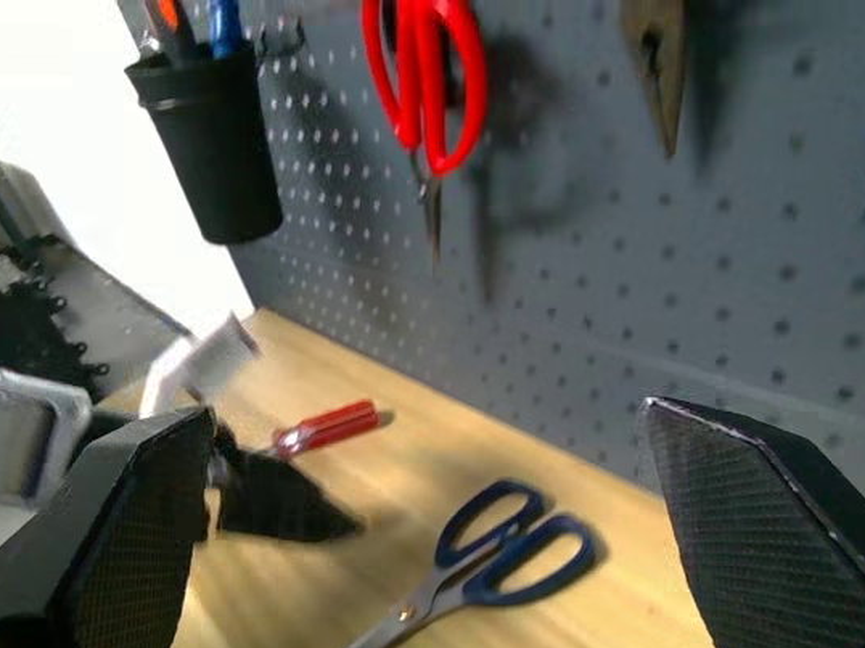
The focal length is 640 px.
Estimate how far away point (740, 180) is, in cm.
23.5
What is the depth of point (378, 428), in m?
0.504
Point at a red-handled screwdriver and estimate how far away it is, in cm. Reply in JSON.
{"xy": [328, 428], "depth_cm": 50.9}
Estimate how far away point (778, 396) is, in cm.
27.6
